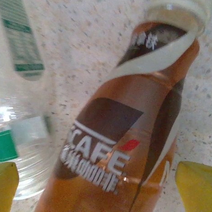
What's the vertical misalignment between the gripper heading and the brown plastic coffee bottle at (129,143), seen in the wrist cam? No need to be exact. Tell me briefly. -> Nudge it 2 cm up.
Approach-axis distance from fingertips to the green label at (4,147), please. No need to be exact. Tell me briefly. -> 2 cm forward.
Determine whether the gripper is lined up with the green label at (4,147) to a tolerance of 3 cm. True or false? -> False
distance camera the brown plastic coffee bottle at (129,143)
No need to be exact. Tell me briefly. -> Roughly 8 cm.
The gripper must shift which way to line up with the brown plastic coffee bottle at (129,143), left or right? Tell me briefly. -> Pretty sure it's right.
